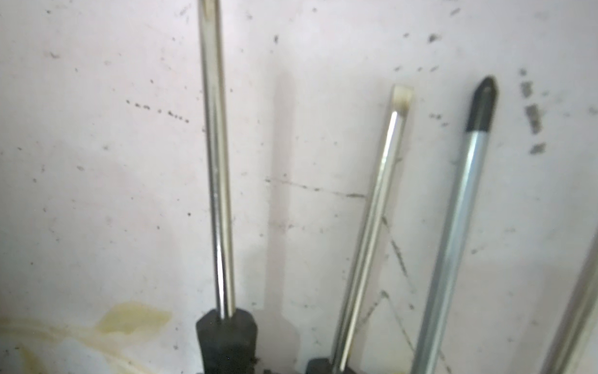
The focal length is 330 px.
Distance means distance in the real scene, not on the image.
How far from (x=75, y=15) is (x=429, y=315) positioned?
138 mm

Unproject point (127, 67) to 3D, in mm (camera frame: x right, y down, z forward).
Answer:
(-55, -36, 97)

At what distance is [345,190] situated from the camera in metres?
0.097

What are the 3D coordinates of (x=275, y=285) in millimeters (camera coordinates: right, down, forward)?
(-8, 28, 98)

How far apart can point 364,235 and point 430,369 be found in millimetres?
37

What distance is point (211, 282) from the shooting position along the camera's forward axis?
0.323 feet

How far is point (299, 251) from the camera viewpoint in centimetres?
9.8

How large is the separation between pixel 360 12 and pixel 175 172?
67 millimetres

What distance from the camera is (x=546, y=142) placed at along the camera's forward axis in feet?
0.313

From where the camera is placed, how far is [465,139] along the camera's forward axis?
0.310 feet

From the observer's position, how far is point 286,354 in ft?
0.323

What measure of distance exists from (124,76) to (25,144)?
0.045m

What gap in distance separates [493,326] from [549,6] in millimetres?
75

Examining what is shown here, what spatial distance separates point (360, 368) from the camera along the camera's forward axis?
0.098 meters

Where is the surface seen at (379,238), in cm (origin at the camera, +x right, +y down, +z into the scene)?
(2.1, 1.4, 9.7)

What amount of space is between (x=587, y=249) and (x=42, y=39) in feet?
0.550

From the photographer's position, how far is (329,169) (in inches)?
3.81

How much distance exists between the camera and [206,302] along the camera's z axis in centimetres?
9.9
